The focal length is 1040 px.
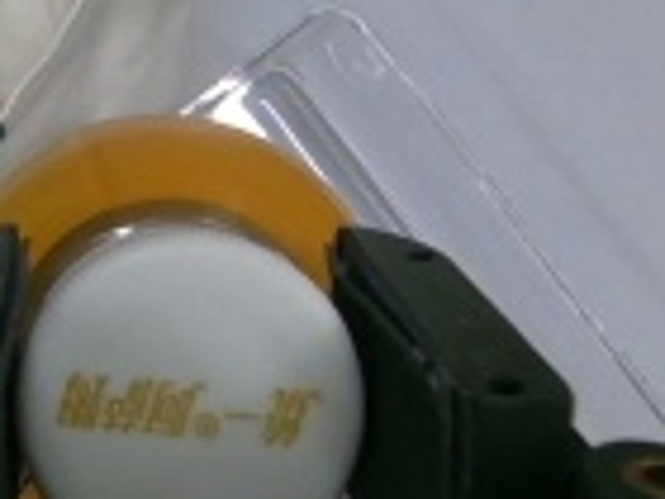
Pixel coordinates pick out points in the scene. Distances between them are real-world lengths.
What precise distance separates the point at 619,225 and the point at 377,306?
0.331m

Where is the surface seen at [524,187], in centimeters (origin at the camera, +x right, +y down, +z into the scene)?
(6.7, -2.3, 40.3)

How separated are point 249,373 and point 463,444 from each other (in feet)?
0.061

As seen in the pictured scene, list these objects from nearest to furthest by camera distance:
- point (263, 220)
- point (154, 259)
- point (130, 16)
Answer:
point (154, 259)
point (263, 220)
point (130, 16)

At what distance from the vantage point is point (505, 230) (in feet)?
1.315

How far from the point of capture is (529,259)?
403 mm

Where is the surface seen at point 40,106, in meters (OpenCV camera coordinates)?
(-0.075, -0.037, 0.257)

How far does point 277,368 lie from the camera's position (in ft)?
0.292

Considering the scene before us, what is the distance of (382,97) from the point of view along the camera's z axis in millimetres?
389

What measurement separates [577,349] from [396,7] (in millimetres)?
141

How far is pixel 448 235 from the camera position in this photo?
396 mm

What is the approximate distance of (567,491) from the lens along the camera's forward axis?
0.263ft

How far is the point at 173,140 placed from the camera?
12.2 centimetres

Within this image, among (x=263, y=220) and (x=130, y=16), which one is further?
(x=130, y=16)

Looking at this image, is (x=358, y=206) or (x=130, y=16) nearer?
(x=130, y=16)

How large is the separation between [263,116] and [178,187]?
26.5cm

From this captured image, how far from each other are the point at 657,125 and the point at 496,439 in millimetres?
357

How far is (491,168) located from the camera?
0.400 meters

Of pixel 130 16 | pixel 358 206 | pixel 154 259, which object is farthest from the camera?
pixel 358 206

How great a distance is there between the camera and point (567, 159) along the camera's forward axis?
0.407 metres

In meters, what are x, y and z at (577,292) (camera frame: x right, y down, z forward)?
(0.086, 0.016, 0.408)
